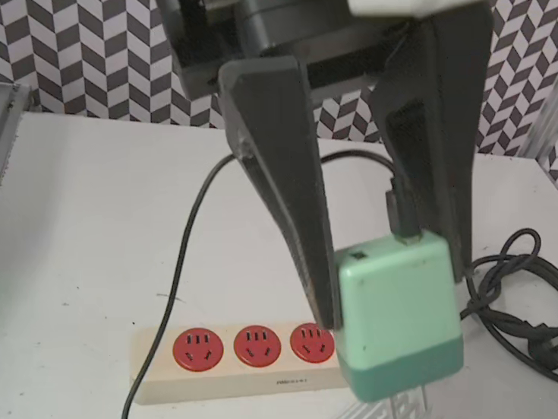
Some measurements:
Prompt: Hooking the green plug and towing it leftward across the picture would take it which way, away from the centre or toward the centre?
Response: Toward the centre.

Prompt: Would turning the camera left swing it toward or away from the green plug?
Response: Away from.

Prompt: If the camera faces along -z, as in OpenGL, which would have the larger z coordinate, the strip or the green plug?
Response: The green plug.

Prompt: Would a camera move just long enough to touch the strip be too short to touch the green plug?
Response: No.

